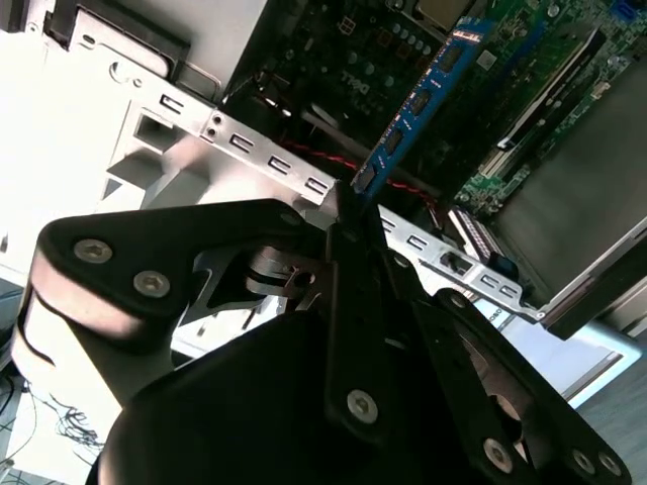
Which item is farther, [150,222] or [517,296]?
[517,296]

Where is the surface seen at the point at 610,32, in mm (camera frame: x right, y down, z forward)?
(223, -160, 306)

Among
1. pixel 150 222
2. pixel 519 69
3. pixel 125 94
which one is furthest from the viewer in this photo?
pixel 519 69

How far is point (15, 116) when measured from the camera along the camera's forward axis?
36.8cm

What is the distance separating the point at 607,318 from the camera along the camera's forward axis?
0.466 meters

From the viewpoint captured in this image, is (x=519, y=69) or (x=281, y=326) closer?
(x=281, y=326)

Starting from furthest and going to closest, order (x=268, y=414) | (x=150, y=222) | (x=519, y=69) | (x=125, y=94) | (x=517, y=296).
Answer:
(x=519, y=69) > (x=517, y=296) > (x=125, y=94) > (x=150, y=222) > (x=268, y=414)

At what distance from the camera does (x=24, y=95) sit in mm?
357

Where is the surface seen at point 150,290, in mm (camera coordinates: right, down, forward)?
(-33, 10, 75)

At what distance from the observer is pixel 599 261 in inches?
9.34

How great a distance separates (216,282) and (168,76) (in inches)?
5.23

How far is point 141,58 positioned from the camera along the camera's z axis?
0.608ft

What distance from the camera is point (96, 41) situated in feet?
0.597

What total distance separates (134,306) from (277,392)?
0.030 metres

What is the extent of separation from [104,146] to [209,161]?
4.01 inches

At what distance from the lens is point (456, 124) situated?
347 millimetres

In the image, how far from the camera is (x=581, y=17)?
0.302 metres

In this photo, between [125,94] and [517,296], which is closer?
[125,94]

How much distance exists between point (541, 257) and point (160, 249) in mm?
309

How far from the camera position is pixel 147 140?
1.095 ft

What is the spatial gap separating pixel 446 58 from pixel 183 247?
120 mm

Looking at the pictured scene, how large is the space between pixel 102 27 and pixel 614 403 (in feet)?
7.742

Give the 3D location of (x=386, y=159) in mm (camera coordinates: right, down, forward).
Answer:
(26, -32, 159)
